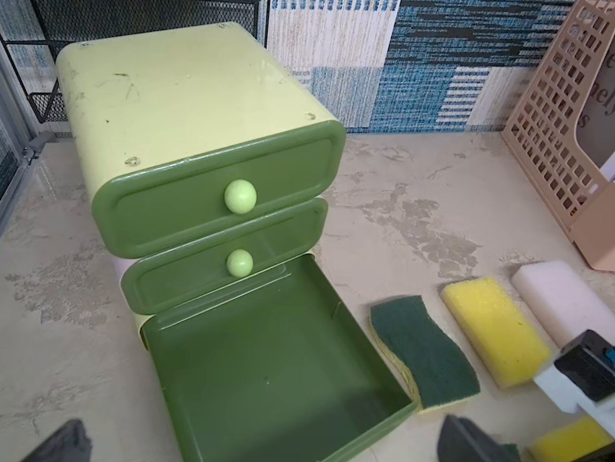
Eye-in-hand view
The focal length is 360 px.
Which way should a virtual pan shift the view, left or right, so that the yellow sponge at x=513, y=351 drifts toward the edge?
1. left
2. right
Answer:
1
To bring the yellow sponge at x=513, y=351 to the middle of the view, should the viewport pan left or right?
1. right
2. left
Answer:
1
